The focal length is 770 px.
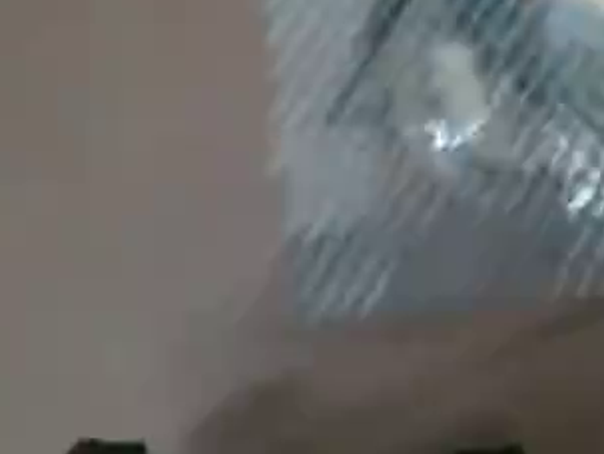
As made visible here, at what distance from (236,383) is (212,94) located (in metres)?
0.083

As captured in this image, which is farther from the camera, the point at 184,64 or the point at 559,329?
the point at 184,64

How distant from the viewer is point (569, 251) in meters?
0.084

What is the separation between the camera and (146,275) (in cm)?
22.5

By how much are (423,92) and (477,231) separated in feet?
0.056

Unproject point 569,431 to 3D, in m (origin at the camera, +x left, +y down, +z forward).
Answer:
(-0.072, 0.055, 0.203)

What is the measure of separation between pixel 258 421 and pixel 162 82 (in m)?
0.101

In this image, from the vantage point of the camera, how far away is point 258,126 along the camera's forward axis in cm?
22.2

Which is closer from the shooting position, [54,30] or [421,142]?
[421,142]

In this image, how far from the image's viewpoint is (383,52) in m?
0.089

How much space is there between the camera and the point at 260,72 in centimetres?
22.3

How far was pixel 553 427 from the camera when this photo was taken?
0.204 metres

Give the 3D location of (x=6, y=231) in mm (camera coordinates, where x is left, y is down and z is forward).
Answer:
(86, 1, 232)

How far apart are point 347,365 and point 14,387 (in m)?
0.097

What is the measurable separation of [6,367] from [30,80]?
0.085m

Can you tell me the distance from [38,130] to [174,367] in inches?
3.19

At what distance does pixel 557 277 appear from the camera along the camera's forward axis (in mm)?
83

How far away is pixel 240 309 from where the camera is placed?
0.720 feet

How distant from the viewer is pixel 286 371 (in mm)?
216

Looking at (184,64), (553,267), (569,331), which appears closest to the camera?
(553,267)

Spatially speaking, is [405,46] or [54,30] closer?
[405,46]

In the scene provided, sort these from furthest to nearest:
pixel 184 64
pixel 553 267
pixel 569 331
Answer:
pixel 184 64 → pixel 569 331 → pixel 553 267

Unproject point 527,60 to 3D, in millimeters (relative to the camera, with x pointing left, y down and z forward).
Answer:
(-26, -19, 86)
